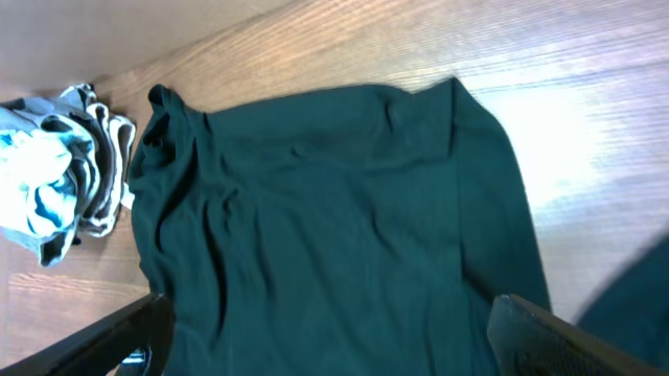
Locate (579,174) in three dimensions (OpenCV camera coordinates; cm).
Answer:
(20.4, -1.0, 27.7)

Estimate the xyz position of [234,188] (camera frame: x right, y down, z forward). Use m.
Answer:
(-0.126, 0.003, 0.443)

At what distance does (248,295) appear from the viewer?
428mm

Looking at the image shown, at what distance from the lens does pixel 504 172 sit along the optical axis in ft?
0.986

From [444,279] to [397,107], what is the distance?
0.572ft

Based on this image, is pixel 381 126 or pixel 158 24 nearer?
pixel 381 126

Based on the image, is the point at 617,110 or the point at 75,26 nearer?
the point at 617,110

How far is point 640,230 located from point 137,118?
2.209 ft

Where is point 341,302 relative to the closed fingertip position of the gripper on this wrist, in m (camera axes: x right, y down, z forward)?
(0.011, 0.091, 0.272)

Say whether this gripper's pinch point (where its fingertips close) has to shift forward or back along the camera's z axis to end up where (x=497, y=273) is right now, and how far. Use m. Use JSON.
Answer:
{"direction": "forward", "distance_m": 0.205}

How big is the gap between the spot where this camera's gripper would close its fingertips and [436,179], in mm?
258

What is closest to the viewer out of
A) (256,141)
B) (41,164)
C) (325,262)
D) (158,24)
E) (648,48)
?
(648,48)

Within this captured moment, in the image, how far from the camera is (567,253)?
278 millimetres

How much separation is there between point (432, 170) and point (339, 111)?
0.412 ft

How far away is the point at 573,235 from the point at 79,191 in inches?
25.67

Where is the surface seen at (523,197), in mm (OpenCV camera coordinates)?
(167, 10, 294)

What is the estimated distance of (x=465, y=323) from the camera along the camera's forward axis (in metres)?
0.308

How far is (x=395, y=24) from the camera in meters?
0.362

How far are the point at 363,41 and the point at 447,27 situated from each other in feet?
0.301

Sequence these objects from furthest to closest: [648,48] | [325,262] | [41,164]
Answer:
1. [41,164]
2. [325,262]
3. [648,48]

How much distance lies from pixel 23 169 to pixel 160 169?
0.244 metres

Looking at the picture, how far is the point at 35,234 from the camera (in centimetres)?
51.9

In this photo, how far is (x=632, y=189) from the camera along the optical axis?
259 millimetres

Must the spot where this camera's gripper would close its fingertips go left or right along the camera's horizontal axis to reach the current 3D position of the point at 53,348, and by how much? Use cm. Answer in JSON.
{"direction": "left", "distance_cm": 5.1}

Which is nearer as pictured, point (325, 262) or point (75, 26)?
point (325, 262)

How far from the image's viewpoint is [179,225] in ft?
1.456

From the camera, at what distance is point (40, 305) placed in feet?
2.342
